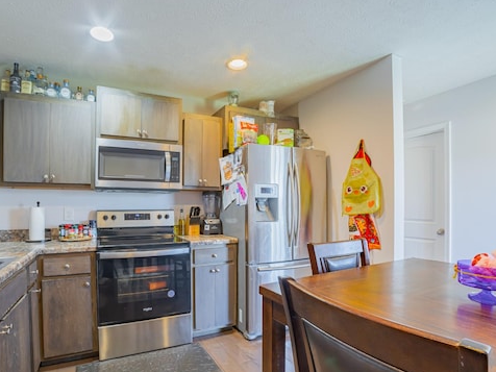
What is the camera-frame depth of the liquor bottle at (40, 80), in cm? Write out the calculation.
Opposite edges: (38, 67), (41, 94)
Real span across the line of sight ~ 23.1 cm
Span in pixels = sqrt((41 - 38)**2 + (94 - 67)**2) = 27 px
Focal length ~ 270 px
Distance = focal length * real span / span in pixels = 270 * 23.1 / 27 = 231.0 cm
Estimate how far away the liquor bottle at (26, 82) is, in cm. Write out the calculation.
Opposite edges: (27, 70), (26, 93)
Real span across the line of sight ~ 19.4 cm
Span in pixels = sqrt((27 - 26)**2 + (93 - 70)**2) = 23 px
Distance = focal length * real span / span in pixels = 270 * 19.4 / 23 = 227.7 cm
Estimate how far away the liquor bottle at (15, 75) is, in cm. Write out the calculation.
Opposite edges: (16, 62), (14, 92)
Real span across the line of sight ~ 24.5 cm
Span in pixels = sqrt((16 - 14)**2 + (92 - 62)**2) = 30 px
Distance = focal length * real span / span in pixels = 270 * 24.5 / 30 = 220.5 cm
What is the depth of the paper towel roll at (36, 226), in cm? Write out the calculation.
Opposite edges: (36, 206), (36, 241)
Real span across the line of sight ~ 28.9 cm
Span in pixels = 241 - 206 = 35 px
Distance = focal length * real span / span in pixels = 270 * 28.9 / 35 = 222.9 cm
